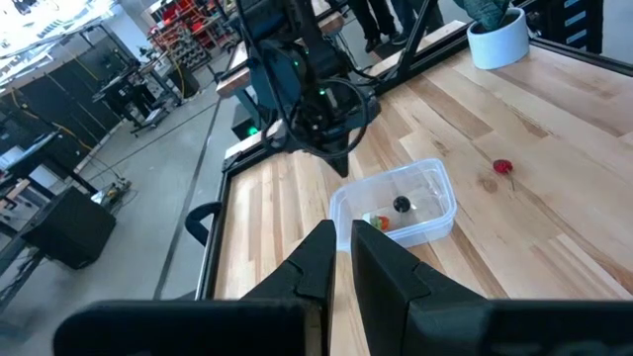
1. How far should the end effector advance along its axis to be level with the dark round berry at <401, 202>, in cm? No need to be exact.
~34 centimetres
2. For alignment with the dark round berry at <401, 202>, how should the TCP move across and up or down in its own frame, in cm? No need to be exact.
11 centimetres to the right, then 14 centimetres down
